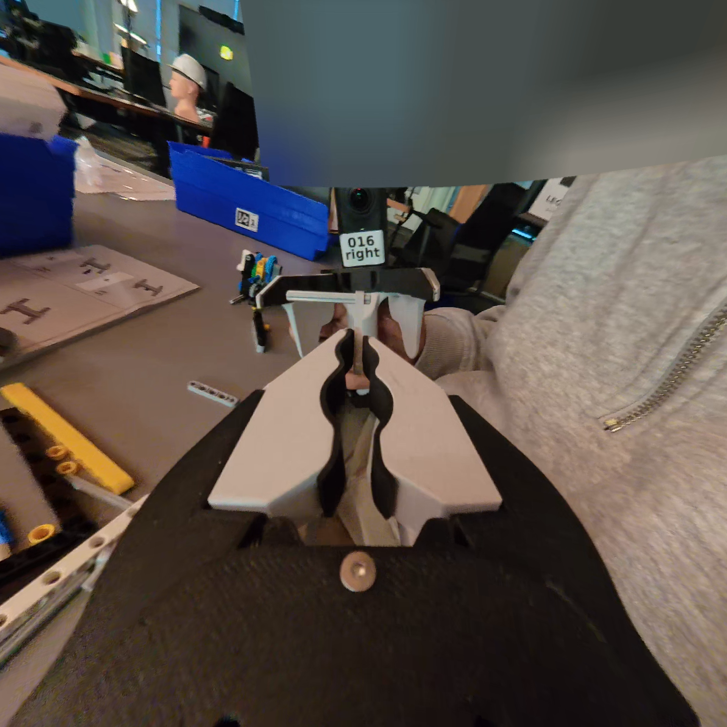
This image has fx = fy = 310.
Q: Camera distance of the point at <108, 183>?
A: 539 mm.
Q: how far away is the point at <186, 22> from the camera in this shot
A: 4627 mm.
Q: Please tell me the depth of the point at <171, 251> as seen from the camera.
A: 411 mm.
